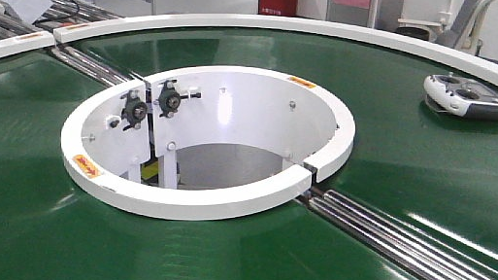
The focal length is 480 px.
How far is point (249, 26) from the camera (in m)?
1.78
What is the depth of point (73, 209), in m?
0.83
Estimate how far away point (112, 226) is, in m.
0.79
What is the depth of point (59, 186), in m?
0.90
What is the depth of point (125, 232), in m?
0.78
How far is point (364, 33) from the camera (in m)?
1.63
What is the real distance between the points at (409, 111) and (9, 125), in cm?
96.4
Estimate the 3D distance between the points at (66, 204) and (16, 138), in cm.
29.2
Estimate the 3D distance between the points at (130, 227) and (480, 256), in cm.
54.9
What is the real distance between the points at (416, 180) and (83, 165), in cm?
63.2
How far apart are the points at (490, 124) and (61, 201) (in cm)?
95.4
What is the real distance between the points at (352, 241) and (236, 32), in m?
1.15
